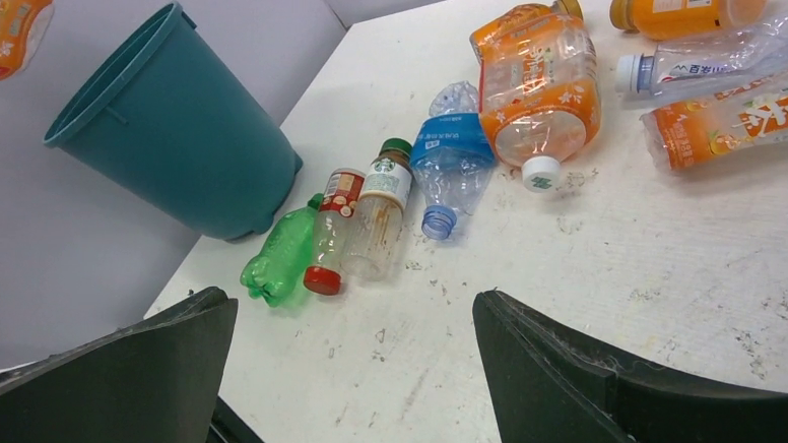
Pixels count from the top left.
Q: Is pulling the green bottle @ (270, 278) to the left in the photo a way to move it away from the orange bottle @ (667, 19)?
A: yes
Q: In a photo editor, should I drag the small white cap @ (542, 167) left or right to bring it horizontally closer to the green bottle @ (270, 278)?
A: left
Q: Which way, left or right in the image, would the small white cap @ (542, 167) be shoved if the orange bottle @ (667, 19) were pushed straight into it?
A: left
